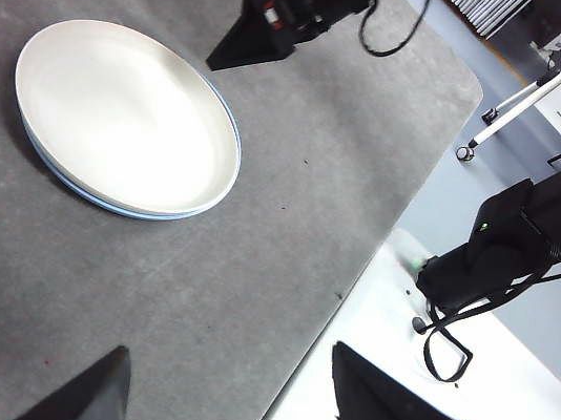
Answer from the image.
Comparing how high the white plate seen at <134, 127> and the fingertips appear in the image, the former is higher.
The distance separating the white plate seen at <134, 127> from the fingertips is 36 cm.
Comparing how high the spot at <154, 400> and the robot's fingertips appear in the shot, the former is lower.
